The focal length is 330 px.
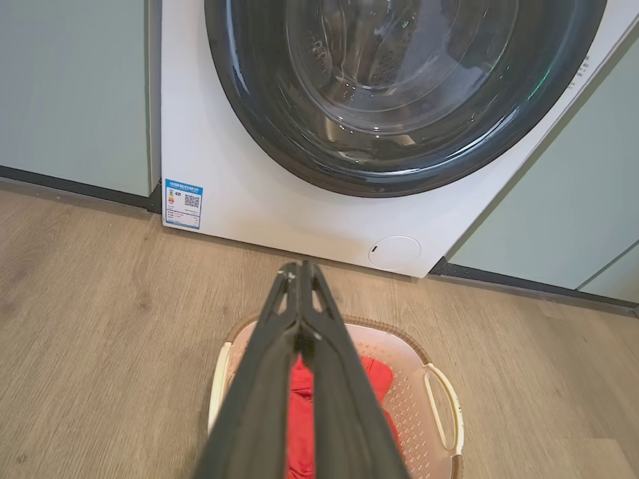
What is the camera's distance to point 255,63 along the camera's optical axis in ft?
1.394

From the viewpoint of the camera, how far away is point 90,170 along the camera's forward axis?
0.571 metres

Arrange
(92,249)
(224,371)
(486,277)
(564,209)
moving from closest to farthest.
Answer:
1. (224,371)
2. (92,249)
3. (564,209)
4. (486,277)

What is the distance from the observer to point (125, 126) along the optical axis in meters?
0.511

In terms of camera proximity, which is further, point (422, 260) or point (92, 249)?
point (422, 260)

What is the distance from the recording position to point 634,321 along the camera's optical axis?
3.310 ft

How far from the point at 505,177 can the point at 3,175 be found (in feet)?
3.126

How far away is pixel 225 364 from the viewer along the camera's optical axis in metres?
0.379

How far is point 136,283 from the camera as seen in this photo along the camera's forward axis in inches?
22.98

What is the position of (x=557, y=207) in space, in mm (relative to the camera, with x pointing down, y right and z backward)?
(-65, 490, -673)

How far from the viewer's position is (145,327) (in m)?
0.532

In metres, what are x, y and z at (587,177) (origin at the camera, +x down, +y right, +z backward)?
(-0.119, 0.514, -0.622)

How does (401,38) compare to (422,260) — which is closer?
(401,38)

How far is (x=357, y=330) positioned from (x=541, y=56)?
45.5 centimetres

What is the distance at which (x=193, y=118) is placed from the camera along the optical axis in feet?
1.618

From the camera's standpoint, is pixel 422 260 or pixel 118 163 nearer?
pixel 118 163

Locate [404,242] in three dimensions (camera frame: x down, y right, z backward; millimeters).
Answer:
(6, 180, -702)

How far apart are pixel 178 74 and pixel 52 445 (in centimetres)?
51.7

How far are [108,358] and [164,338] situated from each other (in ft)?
0.269

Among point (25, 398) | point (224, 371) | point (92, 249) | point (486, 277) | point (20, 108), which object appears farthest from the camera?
point (486, 277)

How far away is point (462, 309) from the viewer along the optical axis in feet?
2.677

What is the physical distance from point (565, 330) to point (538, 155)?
1.877 ft

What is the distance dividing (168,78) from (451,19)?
40.2 cm
